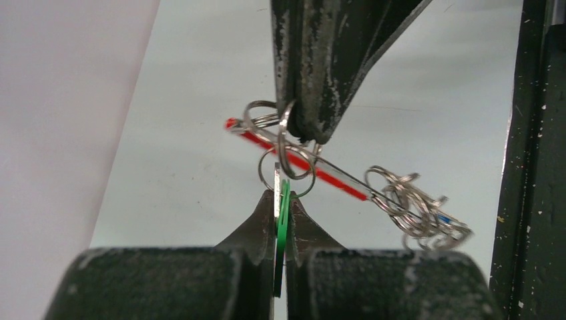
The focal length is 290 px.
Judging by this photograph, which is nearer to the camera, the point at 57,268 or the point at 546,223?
the point at 546,223

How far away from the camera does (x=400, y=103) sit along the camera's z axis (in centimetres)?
38.7

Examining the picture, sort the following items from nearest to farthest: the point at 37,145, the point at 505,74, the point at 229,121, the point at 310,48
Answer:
1. the point at 310,48
2. the point at 505,74
3. the point at 229,121
4. the point at 37,145

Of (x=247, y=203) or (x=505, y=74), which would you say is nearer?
(x=505, y=74)

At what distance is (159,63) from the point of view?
0.635m

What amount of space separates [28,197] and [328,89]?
65.8cm

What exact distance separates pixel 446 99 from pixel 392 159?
0.100 m

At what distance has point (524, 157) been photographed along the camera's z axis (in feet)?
1.031

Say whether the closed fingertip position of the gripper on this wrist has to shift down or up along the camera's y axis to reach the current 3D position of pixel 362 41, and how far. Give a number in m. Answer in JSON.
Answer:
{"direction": "up", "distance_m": 0.054}

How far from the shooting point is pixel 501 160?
32.3 cm

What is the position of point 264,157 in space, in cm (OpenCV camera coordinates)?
(-3.2, -0.5, 45.2)

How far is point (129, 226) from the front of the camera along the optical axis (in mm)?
571

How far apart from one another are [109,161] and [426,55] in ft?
2.127

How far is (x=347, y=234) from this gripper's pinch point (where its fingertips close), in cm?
26.0

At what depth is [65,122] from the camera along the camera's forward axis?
552mm

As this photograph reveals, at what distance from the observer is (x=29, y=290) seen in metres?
0.537

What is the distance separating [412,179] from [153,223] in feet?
1.510

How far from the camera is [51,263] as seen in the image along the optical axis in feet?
1.849

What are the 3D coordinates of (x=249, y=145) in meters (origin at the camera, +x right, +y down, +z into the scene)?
(-0.060, -0.025, 0.483)

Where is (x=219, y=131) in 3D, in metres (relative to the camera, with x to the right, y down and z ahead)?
(-0.119, -0.053, 0.519)

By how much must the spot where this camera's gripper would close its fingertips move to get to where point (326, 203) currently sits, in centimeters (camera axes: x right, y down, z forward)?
(5.9, 4.1, 25.5)

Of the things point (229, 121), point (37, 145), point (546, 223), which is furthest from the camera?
point (37, 145)

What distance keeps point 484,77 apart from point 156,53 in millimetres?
631

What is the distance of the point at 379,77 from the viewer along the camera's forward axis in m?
0.407

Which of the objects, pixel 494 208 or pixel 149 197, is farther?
pixel 149 197

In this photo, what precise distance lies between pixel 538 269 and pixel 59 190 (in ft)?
2.468

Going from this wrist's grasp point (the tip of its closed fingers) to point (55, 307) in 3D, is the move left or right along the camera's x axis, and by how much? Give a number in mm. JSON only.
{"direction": "left", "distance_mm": 23}
